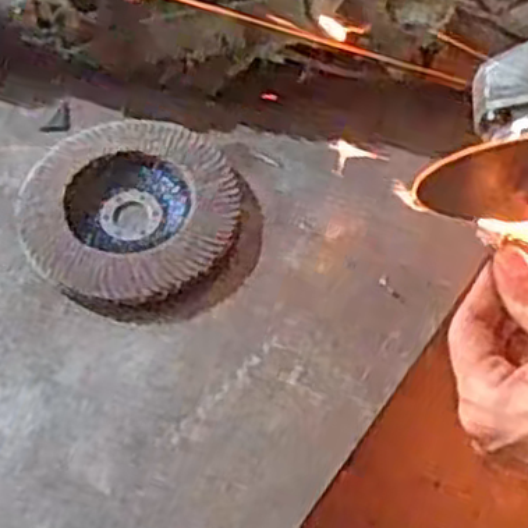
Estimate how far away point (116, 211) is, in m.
0.441
